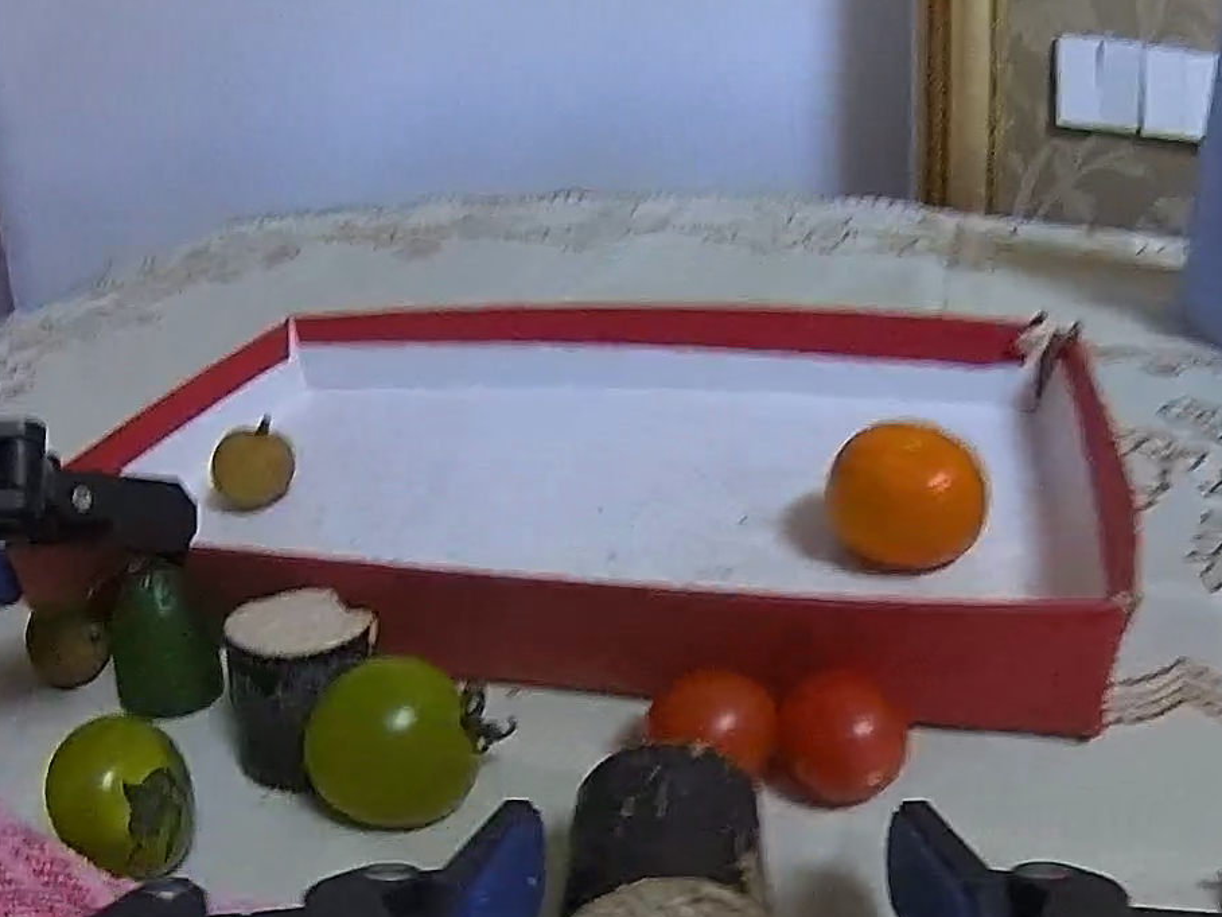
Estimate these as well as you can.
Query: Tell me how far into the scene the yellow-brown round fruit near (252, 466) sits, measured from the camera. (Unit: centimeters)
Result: approximately 30.1 cm
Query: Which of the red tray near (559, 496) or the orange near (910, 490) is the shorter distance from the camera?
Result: the orange
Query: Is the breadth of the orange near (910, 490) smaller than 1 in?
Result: no
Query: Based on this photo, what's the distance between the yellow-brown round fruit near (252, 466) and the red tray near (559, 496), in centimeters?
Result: approximately 10.3 cm
